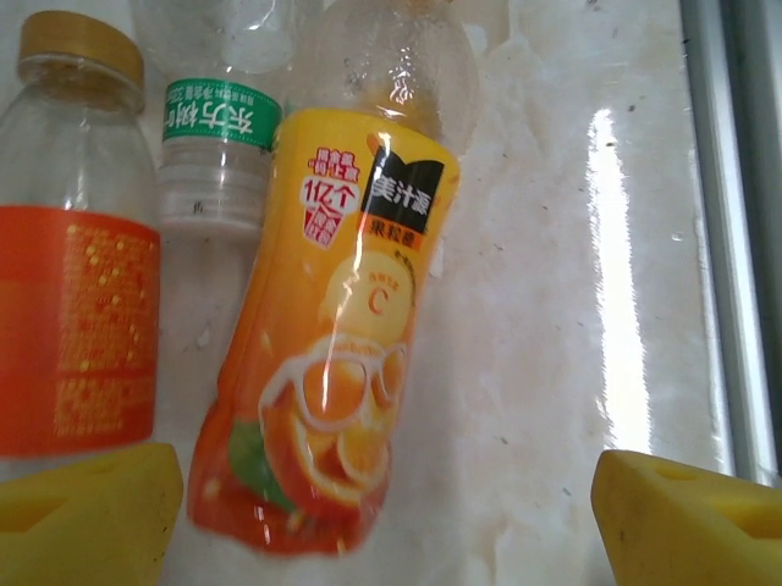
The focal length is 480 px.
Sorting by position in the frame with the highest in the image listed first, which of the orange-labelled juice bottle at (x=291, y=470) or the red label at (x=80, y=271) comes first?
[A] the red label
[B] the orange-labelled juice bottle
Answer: A
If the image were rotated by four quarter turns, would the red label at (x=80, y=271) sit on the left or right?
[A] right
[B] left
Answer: B
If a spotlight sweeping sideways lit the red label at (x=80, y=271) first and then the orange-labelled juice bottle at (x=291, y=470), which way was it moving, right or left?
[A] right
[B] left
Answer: A
